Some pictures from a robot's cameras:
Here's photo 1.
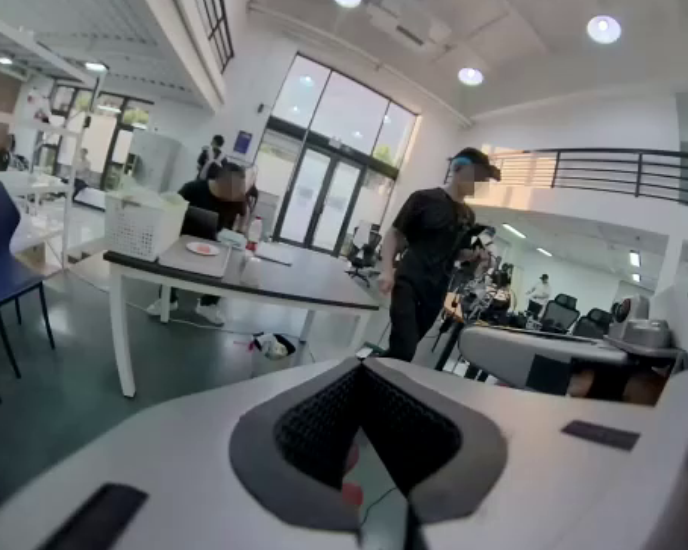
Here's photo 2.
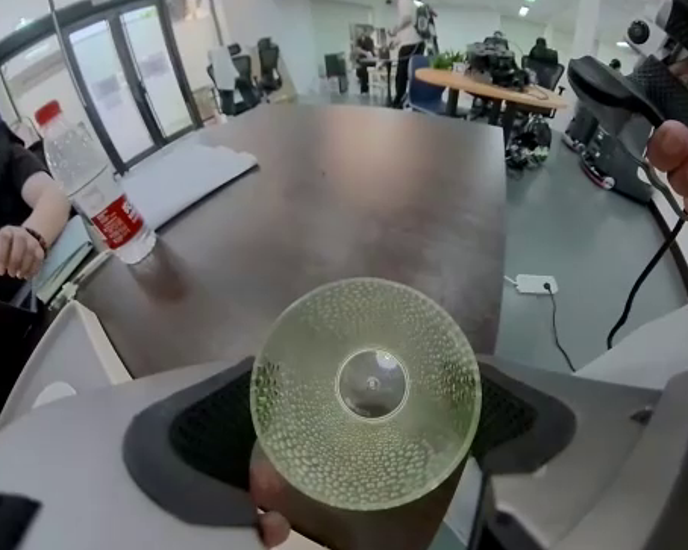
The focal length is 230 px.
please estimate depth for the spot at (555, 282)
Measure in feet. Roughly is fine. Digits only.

3

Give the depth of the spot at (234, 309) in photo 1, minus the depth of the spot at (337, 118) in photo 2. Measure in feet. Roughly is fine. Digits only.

5

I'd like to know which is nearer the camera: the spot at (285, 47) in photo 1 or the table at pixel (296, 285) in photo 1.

table at pixel (296, 285) in photo 1

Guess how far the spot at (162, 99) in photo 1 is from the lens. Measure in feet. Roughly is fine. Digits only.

10

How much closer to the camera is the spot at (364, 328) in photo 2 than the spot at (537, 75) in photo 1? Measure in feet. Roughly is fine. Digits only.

8

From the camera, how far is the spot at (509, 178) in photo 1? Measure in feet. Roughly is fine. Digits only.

12

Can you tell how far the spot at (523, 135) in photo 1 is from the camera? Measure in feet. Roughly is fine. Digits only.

11

